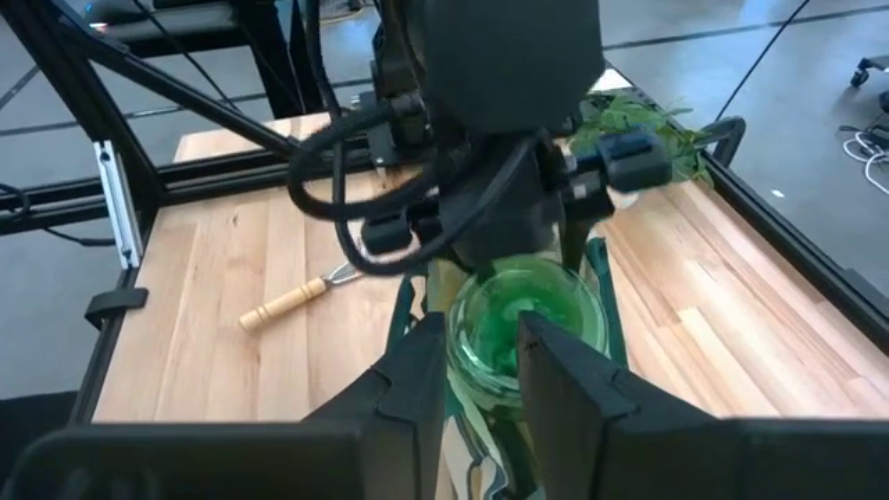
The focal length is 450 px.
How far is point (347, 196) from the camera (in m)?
0.609
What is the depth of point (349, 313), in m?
0.475
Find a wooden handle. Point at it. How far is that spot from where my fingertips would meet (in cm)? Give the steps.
Where the fingertips would meet: pixel (485, 329), depth ≈ 10.9 cm
Wooden handle: pixel (252, 321), depth ≈ 45.2 cm
Forward = object depth - fingertip depth = 45.2 - 10.9 = 34.3 cm
Right of the fingertips ≈ -20.1 cm
Down from the fingertips ≈ 5.1 cm
Distance = √(forward² + right² + down²) = √(34.3² + (-20.1)² + 5.1²) = 40.1 cm
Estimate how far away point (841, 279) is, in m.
0.455
